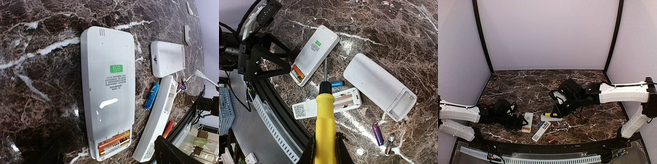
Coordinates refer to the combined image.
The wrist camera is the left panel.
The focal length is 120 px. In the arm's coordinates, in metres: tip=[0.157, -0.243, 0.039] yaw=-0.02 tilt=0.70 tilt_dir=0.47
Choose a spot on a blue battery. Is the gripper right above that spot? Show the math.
Blue battery: pixel (150, 96)
Where the gripper would land: (99, 137)
Gap right in the picture ≈ 0.094 m
Gap up in the picture ≈ 0.025 m
Picture right, in the arm's axes = (cos(yaw), sin(yaw)) = (cos(-0.02), sin(-0.02)) = (1.000, -0.020)
Picture up, in the arm's axes = (-sin(yaw), cos(yaw)) = (0.020, 1.000)
Move = gap right × picture right + gap up × picture up = 0.094 × (1.000, -0.020) + 0.025 × (0.020, 1.000) = (0.095, 0.023) m
Goal = tip + move = (0.157, -0.243) + (0.095, 0.023) = (0.252, -0.220) m
Distance to move = √(0.095² + 0.023²) = 0.098 m
Lined up (within 0.02 m)? 0.098 ≥ 0.02, so no
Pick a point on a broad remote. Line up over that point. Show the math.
Broad remote: pixel (107, 85)
Where the gripper would land: (99, 137)
Gap right in the picture ≈ 0.009 m
Gap up in the picture ≈ 0.050 m
Picture right, in the arm's axes = (cos(yaw), sin(yaw)) = (cos(-0.02), sin(-0.02)) = (1.000, -0.020)
Picture up, in the arm's axes = (-sin(yaw), cos(yaw)) = (0.020, 1.000)
Move = gap right × picture right + gap up × picture up = 0.009 × (1.000, -0.020) + 0.050 × (0.020, 1.000) = (0.010, 0.050) m
Goal = tip + move = (0.157, -0.243) + (0.010, 0.050) = (0.167, -0.193) m
Distance to move = √(0.010² + 0.050²) = 0.051 m
Already lined up (within 0.02 m)? 0.051 ≥ 0.02, so no
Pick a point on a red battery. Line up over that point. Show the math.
Red battery: pixel (167, 129)
Where the gripper would land: (99, 137)
Gap right in the picture ≈ 0.175 m
Gap up in the picture ≈ -0.064 m (as if seen from straight overhead; perspective puts the point's pixel above the landing spot)
Picture right, in the arm's axes = (cos(yaw), sin(yaw)) = (cos(-0.02), sin(-0.02)) = (1.000, -0.020)
Picture up, in the arm's axes = (-sin(yaw), cos(yaw)) = (0.020, 1.000)
Move = gap right × picture right + gap up × picture up = 0.175 × (1.000, -0.020) + (-0.064) × (0.020, 1.000) = (0.174, -0.068) m
Goal = tip + move = (0.157, -0.243) + (0.174, -0.068) = (0.331, -0.311) m
Distance to move = √(0.174² + (-0.068)²) = 0.187 m
Already lined up (within 0.02 m)? 0.187 ≥ 0.02, so no
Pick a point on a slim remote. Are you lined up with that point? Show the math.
Slim remote: pixel (155, 119)
Where the gripper would land: (99, 137)
Gap right in the picture ≈ 0.098 m
Gap up in the picture ≈ -0.011 m (as if seen from straight overhead; perspective puts the point's pixel above the landing spot)
Picture right, in the arm's axes = (cos(yaw), sin(yaw)) = (cos(-0.02), sin(-0.02)) = (1.000, -0.020)
Picture up, in the arm's axes = (-sin(yaw), cos(yaw)) = (0.020, 1.000)
Move = gap right × picture right + gap up × picture up = 0.098 × (1.000, -0.020) + (-0.011) × (0.020, 1.000) = (0.098, -0.013) m
Goal = tip + move = (0.157, -0.243) + (0.098, -0.013) = (0.255, -0.256) m
Distance to move = √(0.098² + (-0.013)²) = 0.099 m
Lined up (within 0.02 m)? 0.099 ≥ 0.02, so no
